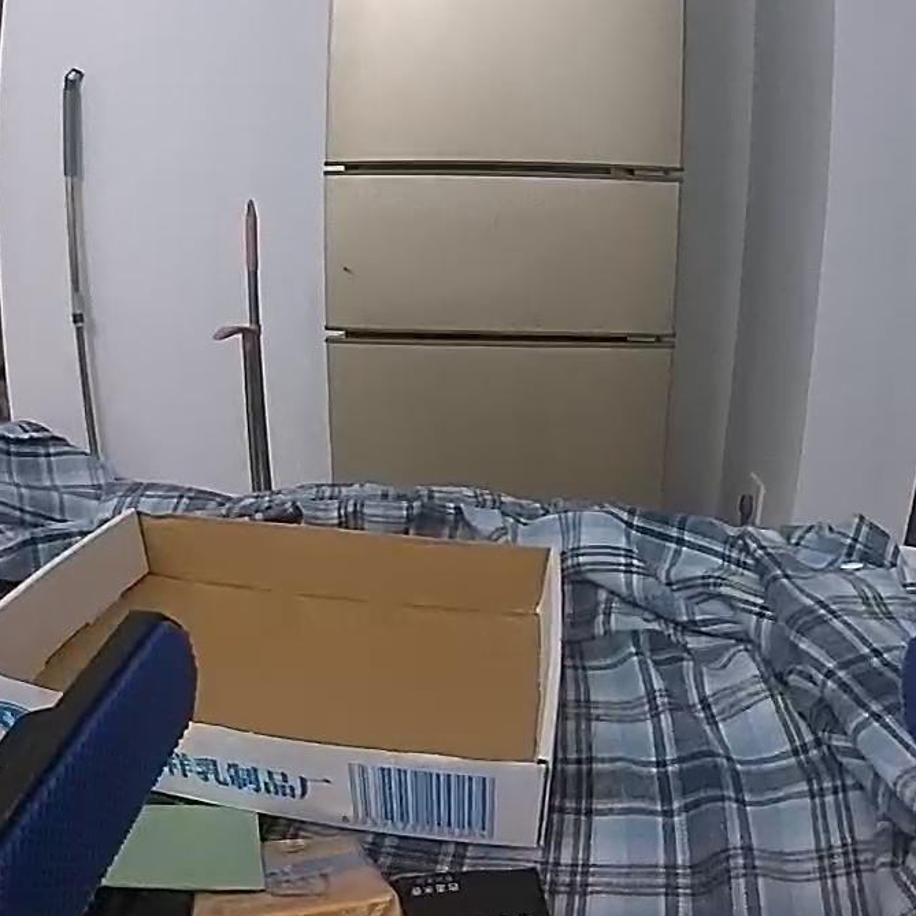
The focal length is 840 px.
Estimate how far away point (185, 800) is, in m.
0.27
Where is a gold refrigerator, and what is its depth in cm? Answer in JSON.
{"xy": [503, 140], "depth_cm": 117.3}
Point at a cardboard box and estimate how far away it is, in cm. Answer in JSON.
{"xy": [374, 677], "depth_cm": 36.7}
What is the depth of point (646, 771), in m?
0.31
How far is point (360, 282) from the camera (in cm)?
121.7
